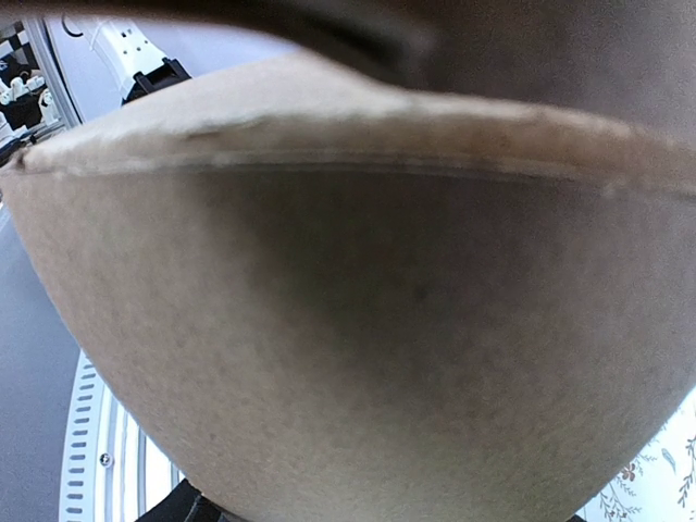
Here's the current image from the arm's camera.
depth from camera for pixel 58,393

253 mm

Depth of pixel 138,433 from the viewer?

227 mm

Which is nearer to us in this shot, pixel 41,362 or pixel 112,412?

pixel 112,412

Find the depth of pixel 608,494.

165 mm

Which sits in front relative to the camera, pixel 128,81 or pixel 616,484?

pixel 616,484

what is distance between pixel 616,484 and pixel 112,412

374 mm

